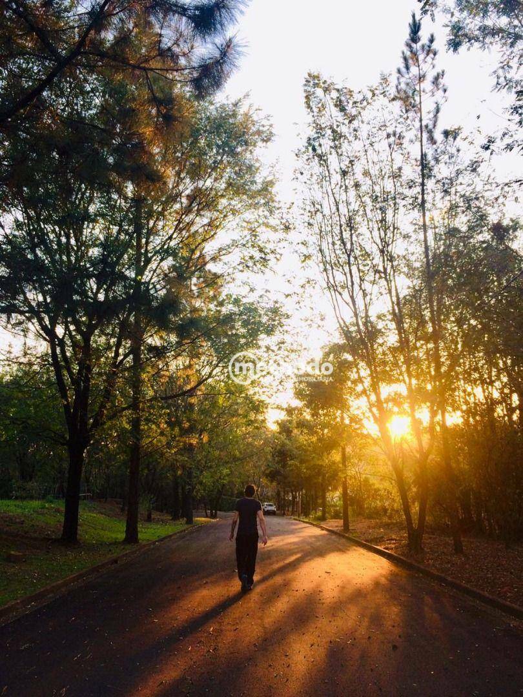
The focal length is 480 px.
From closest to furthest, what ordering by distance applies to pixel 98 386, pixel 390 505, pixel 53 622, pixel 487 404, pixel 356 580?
pixel 53 622 < pixel 356 580 < pixel 98 386 < pixel 487 404 < pixel 390 505

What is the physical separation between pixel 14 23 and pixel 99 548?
526 inches

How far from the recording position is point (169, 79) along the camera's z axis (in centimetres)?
675

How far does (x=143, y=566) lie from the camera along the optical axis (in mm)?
11992

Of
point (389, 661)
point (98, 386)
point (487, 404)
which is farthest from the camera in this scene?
point (487, 404)

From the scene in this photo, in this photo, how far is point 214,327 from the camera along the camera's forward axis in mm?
12922

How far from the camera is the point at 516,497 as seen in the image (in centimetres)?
1490

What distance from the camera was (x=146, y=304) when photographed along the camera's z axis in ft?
26.9

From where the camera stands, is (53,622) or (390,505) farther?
(390,505)

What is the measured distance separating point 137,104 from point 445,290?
817cm

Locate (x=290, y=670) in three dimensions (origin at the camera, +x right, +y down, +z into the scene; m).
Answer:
(0.28, 3.04, 4.51)

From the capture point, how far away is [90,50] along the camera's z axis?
6.29 metres

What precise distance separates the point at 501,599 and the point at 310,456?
2503 cm

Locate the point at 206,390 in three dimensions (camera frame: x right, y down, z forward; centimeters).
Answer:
(-225, 173, 1955)

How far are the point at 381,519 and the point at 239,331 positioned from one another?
20077 millimetres

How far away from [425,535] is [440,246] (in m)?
11.7

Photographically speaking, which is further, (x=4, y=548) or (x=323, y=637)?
(x=4, y=548)

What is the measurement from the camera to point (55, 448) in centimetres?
1571

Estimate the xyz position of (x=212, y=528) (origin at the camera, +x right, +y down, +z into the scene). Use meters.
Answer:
(-3.02, 10.99, 29.28)

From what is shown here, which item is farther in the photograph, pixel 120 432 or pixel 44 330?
pixel 120 432

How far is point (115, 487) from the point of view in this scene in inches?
2281

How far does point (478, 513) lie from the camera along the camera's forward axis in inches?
690

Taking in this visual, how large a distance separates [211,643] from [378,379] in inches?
420
